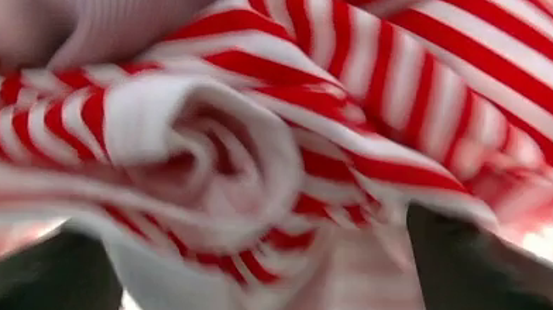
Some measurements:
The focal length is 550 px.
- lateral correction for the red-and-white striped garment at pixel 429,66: right 1.3 inches
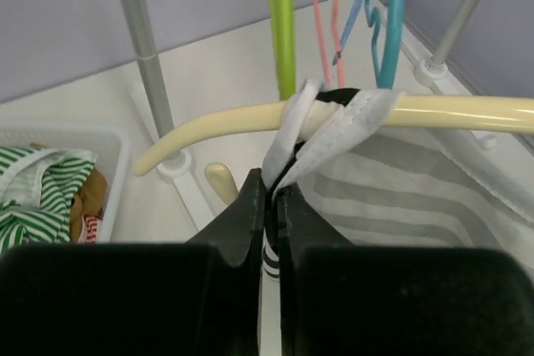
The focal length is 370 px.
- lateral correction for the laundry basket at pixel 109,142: left 9.4 inches
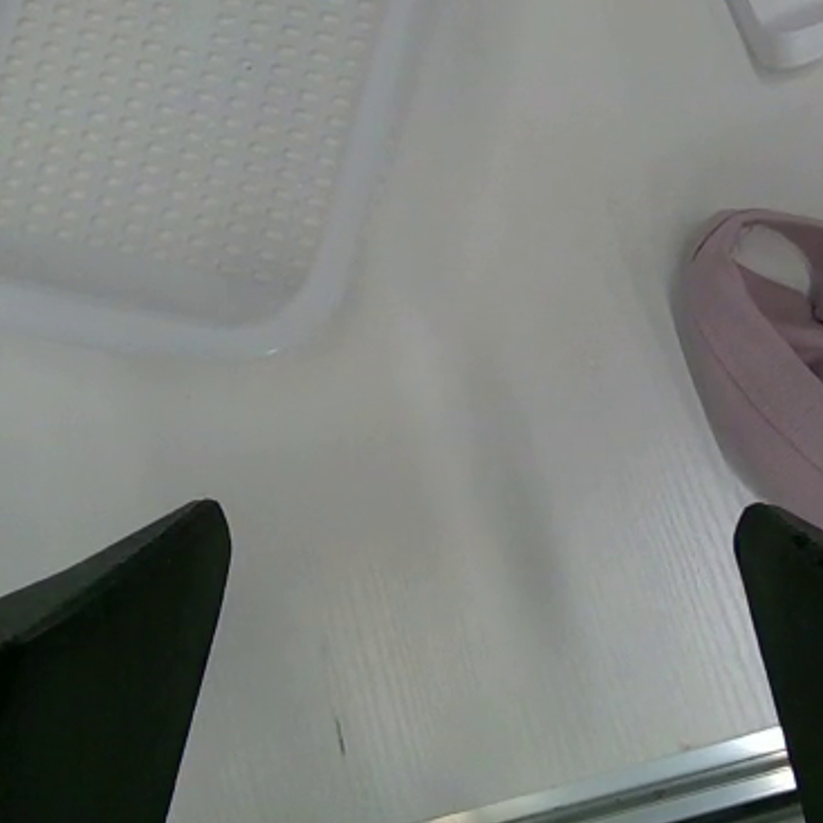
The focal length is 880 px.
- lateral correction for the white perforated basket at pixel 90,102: left 7.4 inches
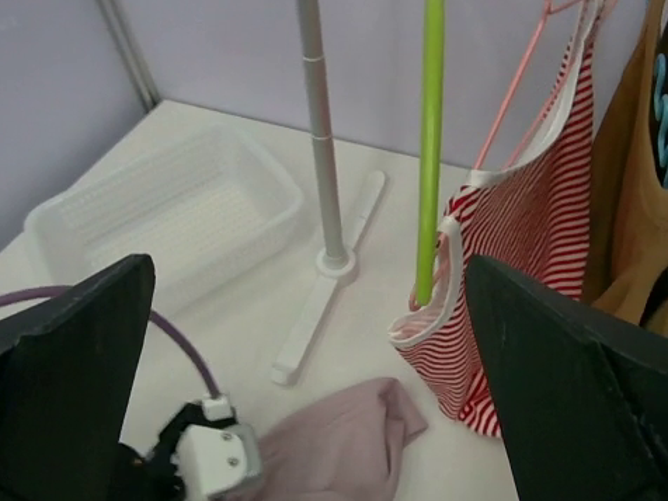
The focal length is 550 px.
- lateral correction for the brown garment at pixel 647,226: right 8.9 inches
